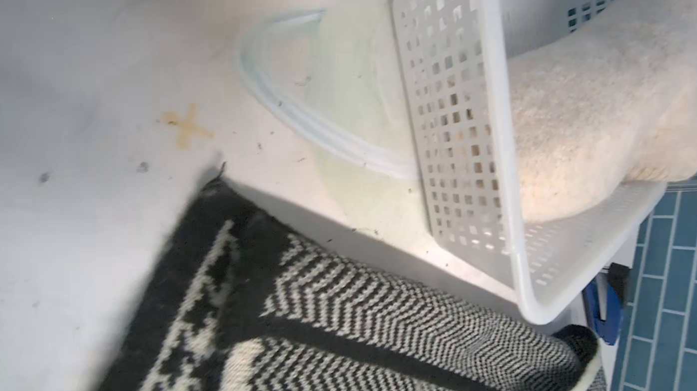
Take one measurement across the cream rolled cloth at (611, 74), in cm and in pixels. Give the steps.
Physical span: about 17.5 cm
Opposite edges: (593, 18), (645, 180)
Span in the image = sqrt((645 - 593)^2 + (180 - 18)^2) = 170 px
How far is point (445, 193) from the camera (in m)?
0.258
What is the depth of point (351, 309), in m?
0.222
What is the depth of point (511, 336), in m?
0.346
